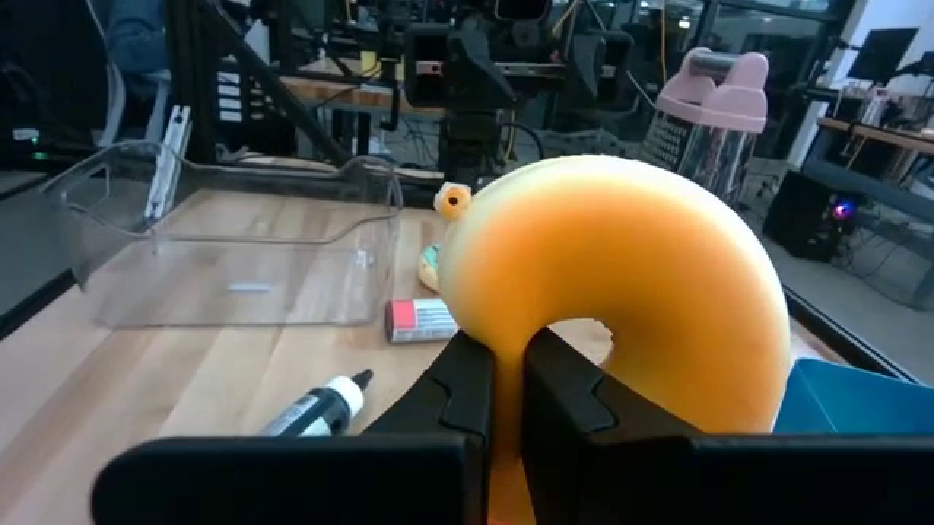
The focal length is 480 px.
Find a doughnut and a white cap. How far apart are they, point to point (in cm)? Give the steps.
Doughnut: at (591, 238), depth ≈ 9.7 cm
White cap: at (342, 384), depth ≈ 30.4 cm
Gap in the image plane ≈ 13.5 cm
Depth gap = 30.4 - 9.7 = 20.7 cm
Straight-line distance = √(gap in the image plane² + depth gap²) = √(13.5² + 20.7²) = 24.7 cm
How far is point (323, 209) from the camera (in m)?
0.629
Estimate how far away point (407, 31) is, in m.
0.350
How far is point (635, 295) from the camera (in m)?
0.099
